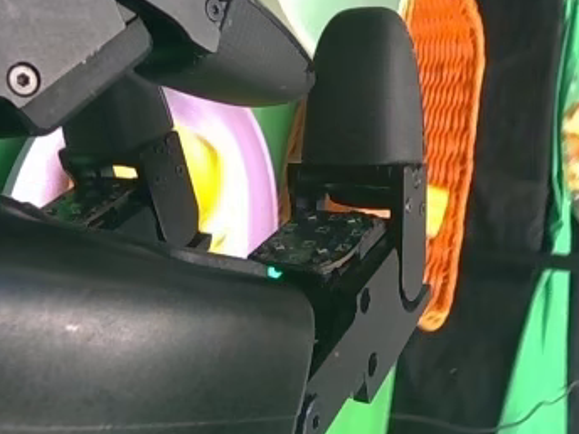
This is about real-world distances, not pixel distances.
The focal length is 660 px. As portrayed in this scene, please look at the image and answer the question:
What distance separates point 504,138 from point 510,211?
0.111 meters

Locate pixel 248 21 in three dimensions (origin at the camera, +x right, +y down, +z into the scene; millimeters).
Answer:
(-8, -40, 129)

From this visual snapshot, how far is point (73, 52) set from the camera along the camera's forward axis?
0.099 m

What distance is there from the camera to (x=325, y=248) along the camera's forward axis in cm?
14.5

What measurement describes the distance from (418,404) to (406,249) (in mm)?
764

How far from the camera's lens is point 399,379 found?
34.90 inches

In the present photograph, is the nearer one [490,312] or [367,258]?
[367,258]

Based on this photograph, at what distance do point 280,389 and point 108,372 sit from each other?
3.2 cm

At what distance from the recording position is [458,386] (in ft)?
2.811

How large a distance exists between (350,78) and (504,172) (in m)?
0.835

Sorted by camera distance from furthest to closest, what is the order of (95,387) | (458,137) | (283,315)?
1. (458,137)
2. (283,315)
3. (95,387)

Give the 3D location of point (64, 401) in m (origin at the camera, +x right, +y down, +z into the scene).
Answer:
(-0.024, 0.020, 0.073)

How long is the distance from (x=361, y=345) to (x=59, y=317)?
0.254ft

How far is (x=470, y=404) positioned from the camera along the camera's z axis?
0.842 metres

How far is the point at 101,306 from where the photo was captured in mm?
77

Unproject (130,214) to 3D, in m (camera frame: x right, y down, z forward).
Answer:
(-0.039, -0.001, 0.164)

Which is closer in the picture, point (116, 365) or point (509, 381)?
point (116, 365)

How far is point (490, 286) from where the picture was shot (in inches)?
35.03

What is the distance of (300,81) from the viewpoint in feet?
0.486

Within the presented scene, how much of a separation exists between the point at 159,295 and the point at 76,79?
0.126 ft

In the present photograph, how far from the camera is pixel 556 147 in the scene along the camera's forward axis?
92.0 cm

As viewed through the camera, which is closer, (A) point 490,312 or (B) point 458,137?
(B) point 458,137

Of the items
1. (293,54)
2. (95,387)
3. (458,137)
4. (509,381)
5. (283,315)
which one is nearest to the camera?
(95,387)
